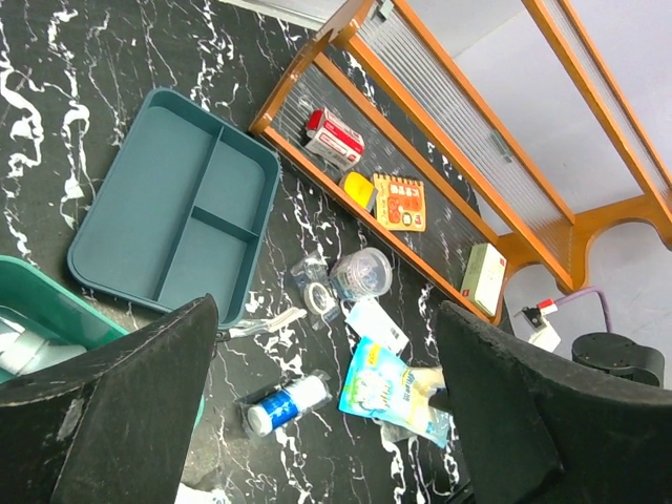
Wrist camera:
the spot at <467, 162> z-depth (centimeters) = 48.3
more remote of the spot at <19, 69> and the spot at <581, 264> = spot at <581, 264>
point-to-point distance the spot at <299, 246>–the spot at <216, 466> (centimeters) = 25.1
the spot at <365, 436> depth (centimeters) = 49.7
